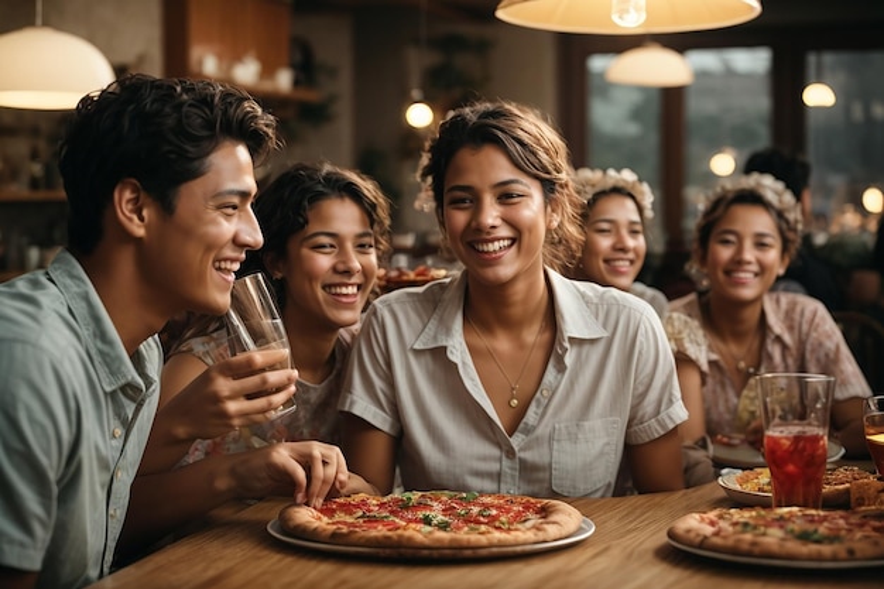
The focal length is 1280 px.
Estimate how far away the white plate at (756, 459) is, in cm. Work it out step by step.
Edges: (711, 455), (844, 454)
True size ≈ 30.3 cm
Size in pixels = √((844 − 711)² + (455 − 454)²) = 133 px
Distance from the camera = focal length × true size / size in pixels = 1280 × 30.3 / 133 = 291.6 cm
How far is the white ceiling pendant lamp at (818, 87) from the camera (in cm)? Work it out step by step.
Edges: (814, 53), (833, 105)
True size ≈ 36.4 cm
Size in pixels = √((833 − 814)² + (105 − 53)²) = 55 px
Distance from the camera = focal length × true size / size in pixels = 1280 × 36.4 / 55 = 847.1 cm
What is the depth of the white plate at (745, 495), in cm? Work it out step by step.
Edges: (723, 475), (768, 507)
True size ≈ 9.5 cm
Size in pixels = √((768 − 723)² + (507 − 475)²) = 55 px
Distance from the camera = focal length × true size / size in pixels = 1280 × 9.5 / 55 = 221.1 cm
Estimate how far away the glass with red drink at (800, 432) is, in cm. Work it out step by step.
Edges: (795, 373), (795, 506)
True size ≈ 20.9 cm
Size in pixels = 506 − 373 = 133 px
Distance from the camera = focal length × true size / size in pixels = 1280 × 20.9 / 133 = 201.1 cm
